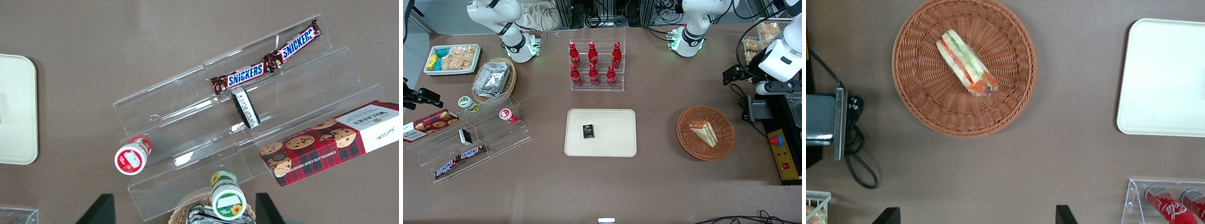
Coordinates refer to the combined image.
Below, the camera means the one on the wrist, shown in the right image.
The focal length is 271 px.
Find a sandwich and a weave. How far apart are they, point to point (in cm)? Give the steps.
Sandwich: at (966, 62), depth ≈ 49.6 cm
Weave: at (931, 92), depth ≈ 59.9 cm
Offset in the image plane ≈ 11.1 cm
Depth offset = 59.9 − 49.6 = 10.3 cm
Total distance = √(offset in the image plane² + depth offset²) = √(11.1² + 10.3²) = 15.1 cm
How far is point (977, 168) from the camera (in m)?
0.66
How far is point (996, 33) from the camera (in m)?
0.57
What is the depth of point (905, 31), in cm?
52.5
